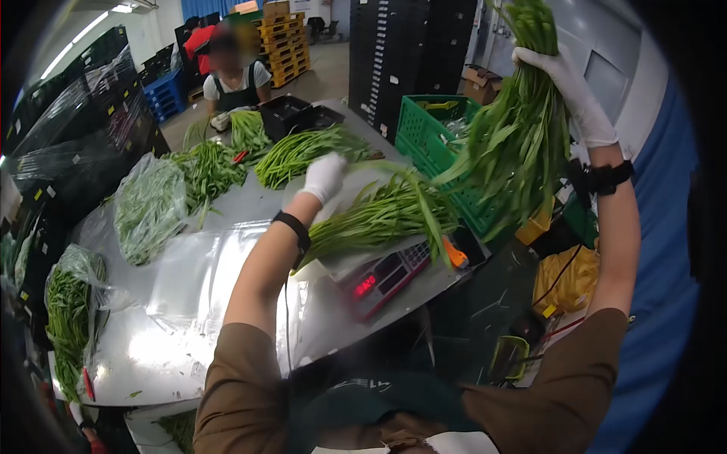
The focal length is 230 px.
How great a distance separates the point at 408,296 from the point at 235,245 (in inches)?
19.68

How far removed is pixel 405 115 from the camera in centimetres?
87.3

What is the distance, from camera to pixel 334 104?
3.380 feet

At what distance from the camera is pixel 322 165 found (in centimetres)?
46.7

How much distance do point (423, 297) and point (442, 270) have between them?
9.0 cm

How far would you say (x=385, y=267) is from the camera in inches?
20.80

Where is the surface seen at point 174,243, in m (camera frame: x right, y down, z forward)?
(-0.616, 0.069, 0.640)

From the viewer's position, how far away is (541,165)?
0.25 m

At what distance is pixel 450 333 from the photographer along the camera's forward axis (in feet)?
4.05

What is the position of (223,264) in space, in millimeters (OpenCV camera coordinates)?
(-362, 113, 582)

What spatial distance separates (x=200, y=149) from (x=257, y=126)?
0.28 metres

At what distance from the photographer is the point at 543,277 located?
4.280 ft

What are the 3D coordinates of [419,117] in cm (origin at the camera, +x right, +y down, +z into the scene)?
(26.1, -40.6, 79.1)

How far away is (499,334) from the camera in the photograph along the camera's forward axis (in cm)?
121.8

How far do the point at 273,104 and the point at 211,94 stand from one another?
1.848 feet

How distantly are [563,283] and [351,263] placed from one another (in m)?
1.64

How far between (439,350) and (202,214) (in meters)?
1.37

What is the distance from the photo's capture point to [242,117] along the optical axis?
3.028 feet
